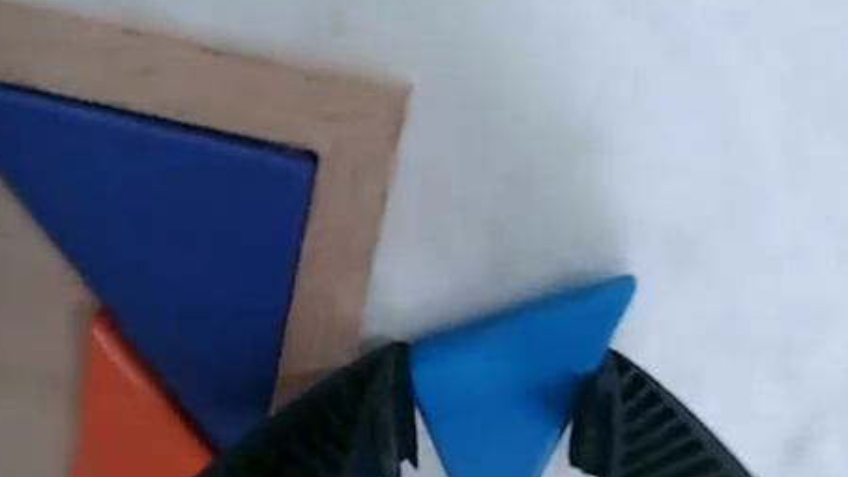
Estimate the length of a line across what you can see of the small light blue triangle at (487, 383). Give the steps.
Real span ≈ 2.4 cm
Edges: (411, 344), (565, 424)
Span in the image = √((565 - 411)² + (424 - 344)²) = 174 px
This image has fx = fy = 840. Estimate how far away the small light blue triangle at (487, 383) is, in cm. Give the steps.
Distance from the camera = focal length · real span / span in the image = 840 · 2.4 / 174 = 11.6 cm
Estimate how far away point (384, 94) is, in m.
0.095
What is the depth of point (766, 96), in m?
0.103
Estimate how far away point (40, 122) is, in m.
0.098
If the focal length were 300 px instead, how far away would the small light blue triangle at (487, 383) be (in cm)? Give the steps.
Distance from the camera = focal length · real span / span in the image = 300 · 2.4 / 174 = 4.1 cm
